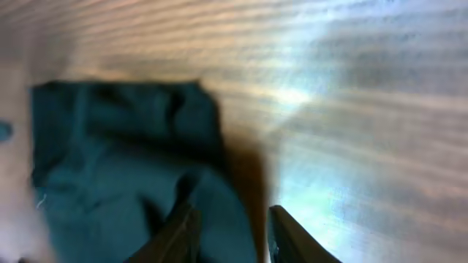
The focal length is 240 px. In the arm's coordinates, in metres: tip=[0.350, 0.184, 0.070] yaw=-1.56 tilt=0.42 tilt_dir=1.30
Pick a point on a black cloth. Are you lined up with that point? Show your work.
Black cloth: at (129, 149)
Spot straight below the gripper: (277, 148)
Gap right in the image ≈ -0.097 m
Gap up in the image ≈ -0.003 m
Image right, in the arm's axes = (cos(yaw), sin(yaw)) = (cos(-1.56), sin(-1.56)) = (0.011, -1.000)
Image up, in the arm's axes = (-sin(yaw), cos(yaw)) = (1.000, 0.011)
Move = gap right * image right + gap up * image up = -0.097 * (0.011, -1.000) + (-0.003) * (1.000, 0.011) = (-0.004, 0.097) m
New position = tip + move = (0.350, 0.184) + (-0.004, 0.097) = (0.346, 0.281) m
Distance to move = sqrt((-0.004)^2 + 0.097^2) = 0.097 m
Lined up (within 0.02 m)? 0.097 >= 0.02, so no
